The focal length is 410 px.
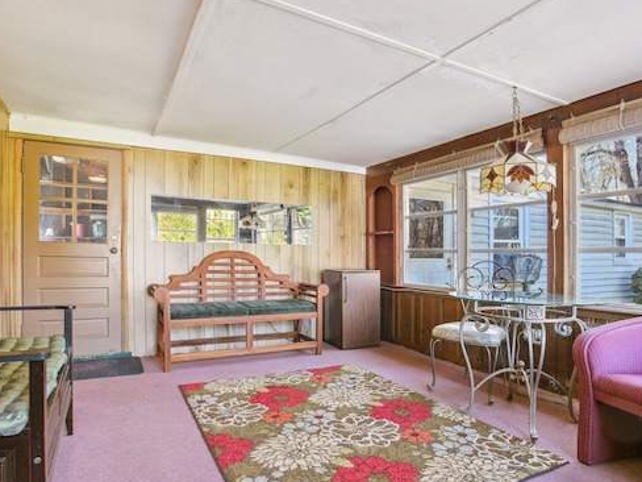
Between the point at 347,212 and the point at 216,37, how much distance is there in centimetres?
326

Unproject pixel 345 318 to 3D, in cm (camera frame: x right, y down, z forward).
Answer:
(28, 87, 456)

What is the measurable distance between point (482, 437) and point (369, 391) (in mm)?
969

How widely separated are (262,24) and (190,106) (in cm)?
144

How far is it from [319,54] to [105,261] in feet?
9.75

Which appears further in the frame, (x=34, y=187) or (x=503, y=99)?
(x=34, y=187)

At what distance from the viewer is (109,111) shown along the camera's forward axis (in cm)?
364

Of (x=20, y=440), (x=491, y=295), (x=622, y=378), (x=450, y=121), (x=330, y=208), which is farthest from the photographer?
(x=330, y=208)

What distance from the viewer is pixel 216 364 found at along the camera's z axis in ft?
13.0

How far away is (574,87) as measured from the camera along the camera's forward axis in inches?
110

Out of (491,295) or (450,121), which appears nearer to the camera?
(491,295)

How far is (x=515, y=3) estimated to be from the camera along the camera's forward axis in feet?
6.25

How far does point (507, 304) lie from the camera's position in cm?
243

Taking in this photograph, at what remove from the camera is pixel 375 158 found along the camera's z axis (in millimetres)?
5010

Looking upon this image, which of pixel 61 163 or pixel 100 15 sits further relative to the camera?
pixel 61 163

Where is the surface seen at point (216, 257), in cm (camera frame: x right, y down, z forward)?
(-111, 18, 443)

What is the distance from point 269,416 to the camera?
8.45 feet

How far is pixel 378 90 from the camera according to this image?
9.81 ft

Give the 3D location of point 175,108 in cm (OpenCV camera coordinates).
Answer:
(-119, -108, 346)

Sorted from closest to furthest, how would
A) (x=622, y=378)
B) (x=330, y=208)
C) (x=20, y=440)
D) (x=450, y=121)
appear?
(x=20, y=440) → (x=622, y=378) → (x=450, y=121) → (x=330, y=208)

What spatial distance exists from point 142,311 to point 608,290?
418 cm

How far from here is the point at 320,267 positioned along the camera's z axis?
202 inches

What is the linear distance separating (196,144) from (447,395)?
11.5 ft
